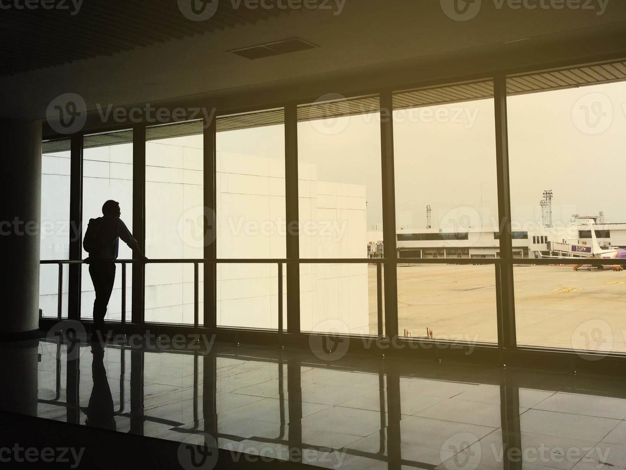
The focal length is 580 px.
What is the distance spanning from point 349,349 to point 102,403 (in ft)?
7.95

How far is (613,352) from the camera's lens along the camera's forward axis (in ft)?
14.2

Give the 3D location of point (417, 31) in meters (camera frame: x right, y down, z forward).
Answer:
(0.74, -1.43, 4.10)

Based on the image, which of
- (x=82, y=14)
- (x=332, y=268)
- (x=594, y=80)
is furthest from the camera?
(x=332, y=268)

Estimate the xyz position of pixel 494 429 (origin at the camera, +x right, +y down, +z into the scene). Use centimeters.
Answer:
(95, 102, 303)

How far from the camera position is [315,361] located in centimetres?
504

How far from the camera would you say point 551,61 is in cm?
452

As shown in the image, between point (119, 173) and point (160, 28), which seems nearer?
point (160, 28)

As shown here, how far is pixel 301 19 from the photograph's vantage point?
387 cm

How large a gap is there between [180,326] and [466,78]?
3.92 metres

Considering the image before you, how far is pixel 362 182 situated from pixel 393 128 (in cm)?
58

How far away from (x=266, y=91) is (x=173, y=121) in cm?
129

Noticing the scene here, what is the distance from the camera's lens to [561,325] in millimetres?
4496

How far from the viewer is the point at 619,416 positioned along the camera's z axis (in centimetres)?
325

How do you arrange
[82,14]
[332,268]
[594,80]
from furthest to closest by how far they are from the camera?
[332,268], [594,80], [82,14]

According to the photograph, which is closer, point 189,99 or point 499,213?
point 499,213

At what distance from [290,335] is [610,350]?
9.28ft

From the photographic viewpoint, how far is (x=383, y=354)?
5199 millimetres

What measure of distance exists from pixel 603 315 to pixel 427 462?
2.38 meters

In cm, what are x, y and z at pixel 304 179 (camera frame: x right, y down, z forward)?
(-9, -56, 586)

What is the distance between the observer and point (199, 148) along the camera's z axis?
6441mm

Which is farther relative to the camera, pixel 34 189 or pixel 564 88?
pixel 34 189

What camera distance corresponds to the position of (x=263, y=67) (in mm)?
4898
